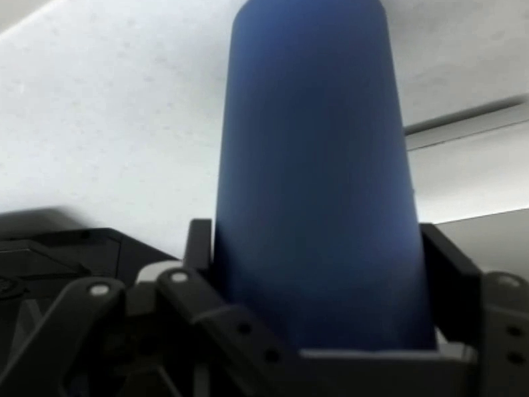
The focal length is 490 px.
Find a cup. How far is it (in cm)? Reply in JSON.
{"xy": [310, 135], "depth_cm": 13.5}
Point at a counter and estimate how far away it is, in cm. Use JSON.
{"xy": [95, 103], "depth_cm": 24.4}
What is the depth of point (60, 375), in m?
0.087
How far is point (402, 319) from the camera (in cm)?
11.9
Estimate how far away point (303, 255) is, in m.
0.122
